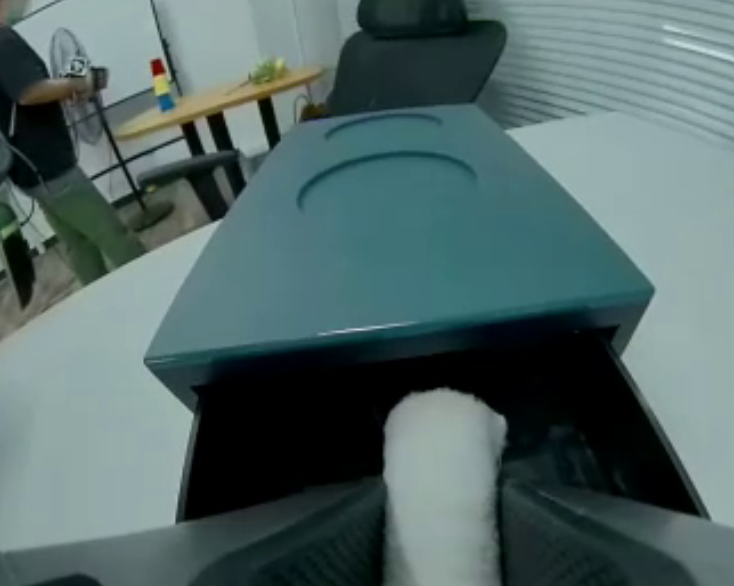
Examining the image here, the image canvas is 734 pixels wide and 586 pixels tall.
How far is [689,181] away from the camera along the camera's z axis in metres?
0.271

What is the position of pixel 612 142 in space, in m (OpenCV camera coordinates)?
(0.318, -0.210, 0.368)

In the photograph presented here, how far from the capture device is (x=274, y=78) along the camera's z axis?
147.0cm

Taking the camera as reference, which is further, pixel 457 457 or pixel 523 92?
pixel 523 92

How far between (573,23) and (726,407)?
2.436ft

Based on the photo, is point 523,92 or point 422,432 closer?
point 422,432

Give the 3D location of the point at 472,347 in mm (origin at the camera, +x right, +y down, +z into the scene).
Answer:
(31, 16, 97)

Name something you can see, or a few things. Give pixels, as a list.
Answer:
- black box [290,429]
- person [26,108]

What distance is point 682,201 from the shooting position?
0.790 ft

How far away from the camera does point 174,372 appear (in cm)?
10.1

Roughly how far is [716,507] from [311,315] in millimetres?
175

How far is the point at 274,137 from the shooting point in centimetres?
188.1

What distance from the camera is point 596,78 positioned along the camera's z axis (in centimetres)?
51.4

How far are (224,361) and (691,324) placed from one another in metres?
0.234

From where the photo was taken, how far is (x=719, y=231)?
7.88 inches

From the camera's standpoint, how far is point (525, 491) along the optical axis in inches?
3.15

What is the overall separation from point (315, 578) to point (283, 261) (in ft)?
0.319
